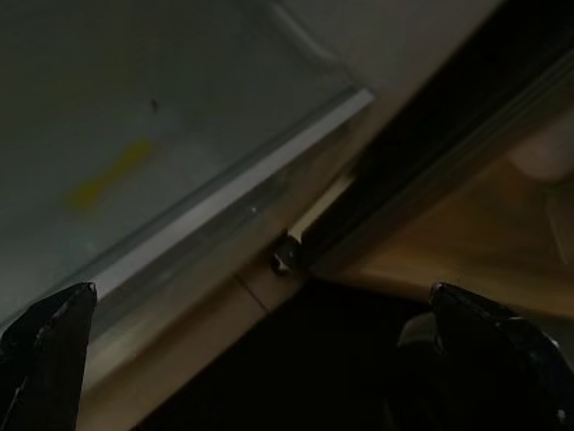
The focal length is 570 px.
the surface at (135, 343) depth (from camera) - 0.544 m
est. distance the surface at (496, 108) to the surface at (382, 148) - 0.142 m
depth of the surface at (496, 108) - 0.420 m
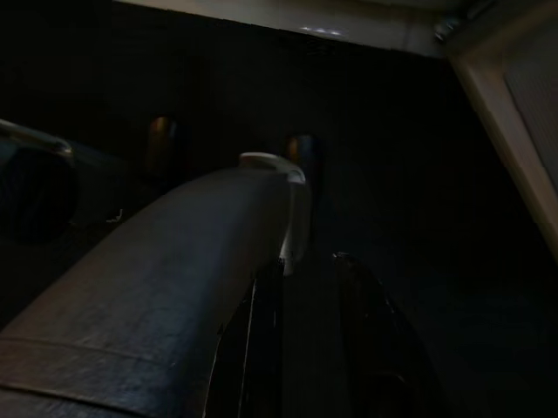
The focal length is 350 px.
the surface at (223, 361) depth (from camera) - 0.069 m
est. distance the surface at (469, 98) to the surface at (139, 150) - 0.568 m
depth of the surface at (139, 150) - 0.661 m
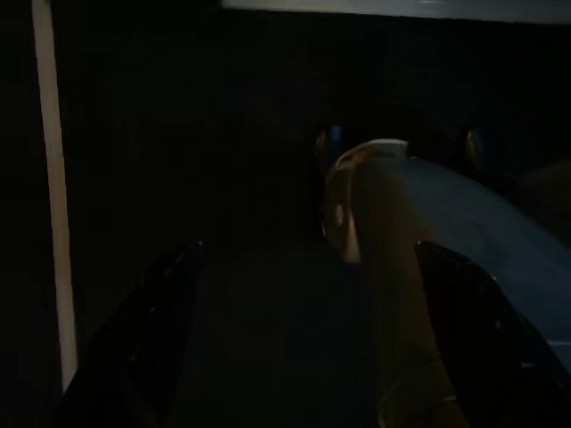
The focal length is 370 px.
the surface at (63, 119) depth (from camera) - 0.632 m
est. distance the surface at (309, 116) to the surface at (389, 14) - 0.212 m
depth of the surface at (389, 14) - 0.604 m
